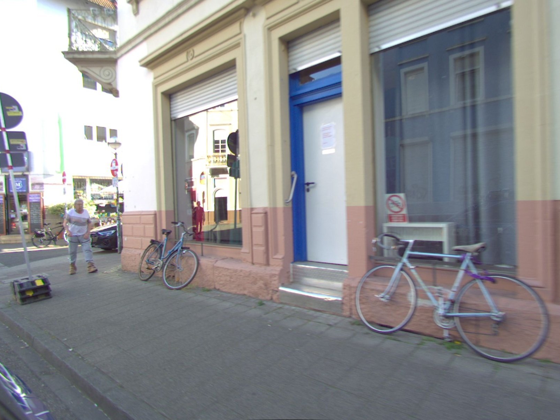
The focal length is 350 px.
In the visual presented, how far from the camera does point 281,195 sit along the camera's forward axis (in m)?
4.57

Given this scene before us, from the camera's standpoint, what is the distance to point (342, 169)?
437 cm

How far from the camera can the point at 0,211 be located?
1799cm

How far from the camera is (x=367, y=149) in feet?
12.2

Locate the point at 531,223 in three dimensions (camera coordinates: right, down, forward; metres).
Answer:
(2.03, 0.11, 2.76)

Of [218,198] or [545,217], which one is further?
[218,198]

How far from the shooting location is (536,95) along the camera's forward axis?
2.70 metres

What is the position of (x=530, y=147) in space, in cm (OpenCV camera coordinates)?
(225, -54, 307)

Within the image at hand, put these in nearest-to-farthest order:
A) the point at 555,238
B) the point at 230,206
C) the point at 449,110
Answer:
the point at 555,238
the point at 449,110
the point at 230,206

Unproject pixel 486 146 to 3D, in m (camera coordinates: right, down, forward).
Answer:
(2.10, -0.63, 3.49)

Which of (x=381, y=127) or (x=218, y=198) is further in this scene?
(x=218, y=198)

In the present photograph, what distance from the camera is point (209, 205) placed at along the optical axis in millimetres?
6557

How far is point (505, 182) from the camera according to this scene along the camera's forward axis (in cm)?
349

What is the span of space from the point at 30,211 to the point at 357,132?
1973 cm

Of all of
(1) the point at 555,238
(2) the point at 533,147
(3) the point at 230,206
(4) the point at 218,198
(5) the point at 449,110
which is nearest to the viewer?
(1) the point at 555,238

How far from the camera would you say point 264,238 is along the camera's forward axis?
4.72m

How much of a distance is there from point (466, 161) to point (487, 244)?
41.0 inches

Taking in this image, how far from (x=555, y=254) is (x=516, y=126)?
1.39m

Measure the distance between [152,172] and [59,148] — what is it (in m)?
14.3

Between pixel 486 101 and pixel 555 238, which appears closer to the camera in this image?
pixel 555 238

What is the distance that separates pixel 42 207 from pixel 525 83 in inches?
822

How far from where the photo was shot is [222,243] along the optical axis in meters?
5.45

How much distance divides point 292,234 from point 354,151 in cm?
140
